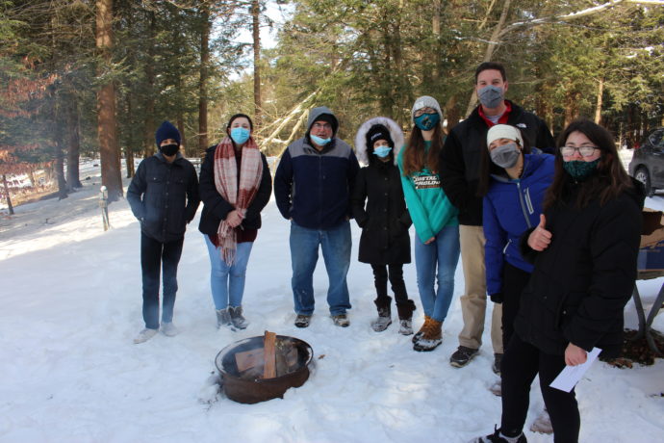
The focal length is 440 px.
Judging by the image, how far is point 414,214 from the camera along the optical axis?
150 inches

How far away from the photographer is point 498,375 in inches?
132

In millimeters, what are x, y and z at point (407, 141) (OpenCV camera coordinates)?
(661, -703, 3852)

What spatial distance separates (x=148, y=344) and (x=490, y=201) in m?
3.34

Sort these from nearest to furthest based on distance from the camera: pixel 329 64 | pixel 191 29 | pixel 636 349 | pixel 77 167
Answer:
pixel 636 349, pixel 329 64, pixel 191 29, pixel 77 167

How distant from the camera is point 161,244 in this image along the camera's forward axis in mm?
4297

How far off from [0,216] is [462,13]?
1905 centimetres

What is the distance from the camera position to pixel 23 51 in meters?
13.6

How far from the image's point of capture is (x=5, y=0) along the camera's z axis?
12961 mm

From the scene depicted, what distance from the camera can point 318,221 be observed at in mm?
4352

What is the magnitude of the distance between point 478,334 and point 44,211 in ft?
64.9

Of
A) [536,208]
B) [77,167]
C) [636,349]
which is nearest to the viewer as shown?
[536,208]

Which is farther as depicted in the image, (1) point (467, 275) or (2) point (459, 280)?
(2) point (459, 280)

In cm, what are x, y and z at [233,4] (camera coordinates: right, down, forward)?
(-384, -844, 1714)

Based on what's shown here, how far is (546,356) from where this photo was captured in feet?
7.07

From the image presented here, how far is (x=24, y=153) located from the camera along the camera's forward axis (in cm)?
1468

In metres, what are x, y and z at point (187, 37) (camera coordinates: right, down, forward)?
(-6.15, -7.82, 18.70)

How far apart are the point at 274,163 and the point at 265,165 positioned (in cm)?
944

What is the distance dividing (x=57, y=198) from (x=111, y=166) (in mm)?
8780

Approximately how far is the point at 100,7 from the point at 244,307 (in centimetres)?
1401

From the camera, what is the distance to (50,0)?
14.9m

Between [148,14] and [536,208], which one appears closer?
[536,208]

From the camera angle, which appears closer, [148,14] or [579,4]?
[579,4]
